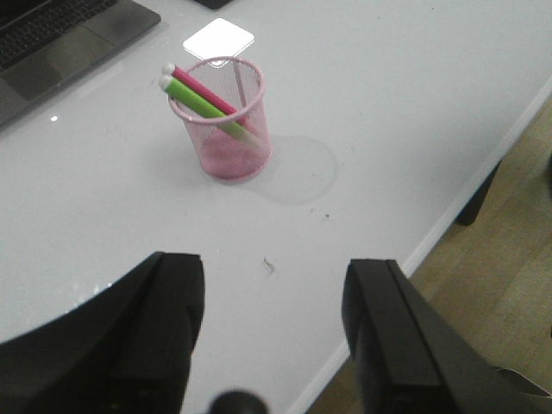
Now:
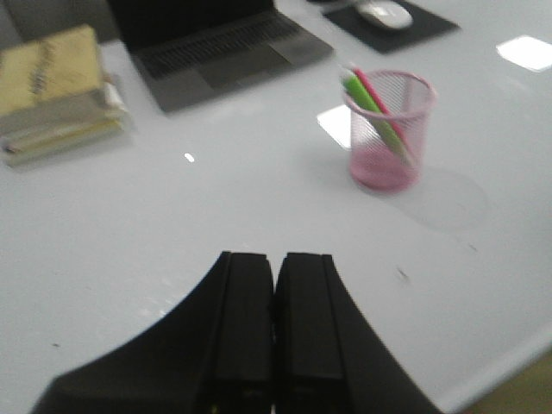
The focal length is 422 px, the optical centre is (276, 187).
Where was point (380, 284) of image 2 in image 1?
[253, 282]
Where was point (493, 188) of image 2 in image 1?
[338, 147]
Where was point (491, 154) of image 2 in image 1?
[331, 110]
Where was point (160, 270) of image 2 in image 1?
hidden
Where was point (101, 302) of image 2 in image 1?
out of view
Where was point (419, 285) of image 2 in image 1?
[288, 272]
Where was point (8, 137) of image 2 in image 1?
out of view
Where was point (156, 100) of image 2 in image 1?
out of view
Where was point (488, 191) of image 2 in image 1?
[334, 152]
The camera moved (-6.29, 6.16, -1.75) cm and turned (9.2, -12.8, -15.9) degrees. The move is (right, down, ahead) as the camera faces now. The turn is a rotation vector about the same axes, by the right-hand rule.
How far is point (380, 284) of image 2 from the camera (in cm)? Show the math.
Match in image 1: (253, 282)
Lens distortion: small
Without the rotation = (253, 282) rotated by (-9.2, 12.8, 15.9) degrees = (312, 359)
Disparity in y = 359 - 284 = 75 px
Pixels from centre = 359 - 187 = 172 px
Depth = (focal length × move down - pixels from centre × move ahead) / disparity = (422 × 6.16 - 172 × (-1.75)) / 75 = (2599.52 - (-301)) / 75 = 2900.52 / 75 = 38.7 cm
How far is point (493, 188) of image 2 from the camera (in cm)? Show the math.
Match in image 1: (338, 147)
Lens distortion: small
Without the rotation = (338, 147) rotated by (-9.2, 12.8, 15.9) degrees = (438, 247)
Disparity in y = 247 - 188 = 59 px
Pixels from centre = 247 - 187 = 60 px
Depth = (focal length × move down - pixels from centre × move ahead) / disparity = (422 × 6.16 - 60 × (-1.75)) / 59 = (2599.52 - (-105)) / 59 = 2704.52 / 59 = 45.8 cm
